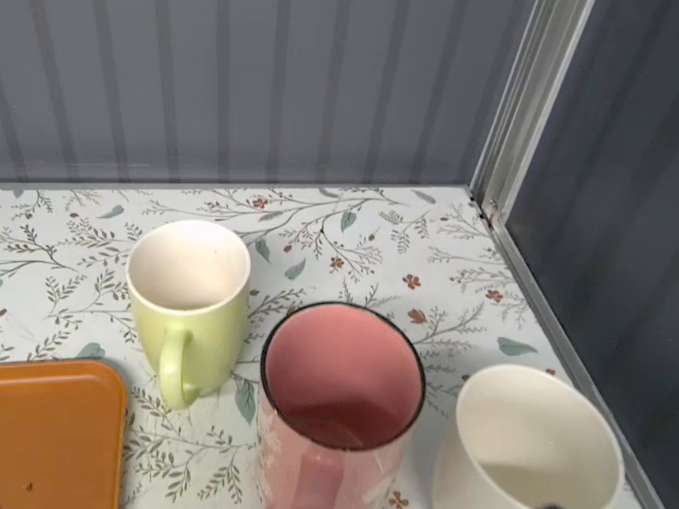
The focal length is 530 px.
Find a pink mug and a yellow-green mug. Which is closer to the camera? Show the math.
Pink mug: at (344, 382), depth ~ 34.9 cm
Yellow-green mug: at (192, 263), depth ~ 39.3 cm
Depths: 34.9 < 39.3
Closer: pink mug
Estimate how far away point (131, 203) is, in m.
0.554
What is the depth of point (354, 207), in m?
0.573
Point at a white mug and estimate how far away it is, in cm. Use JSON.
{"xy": [528, 454], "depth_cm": 33.0}
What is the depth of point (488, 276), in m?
0.504
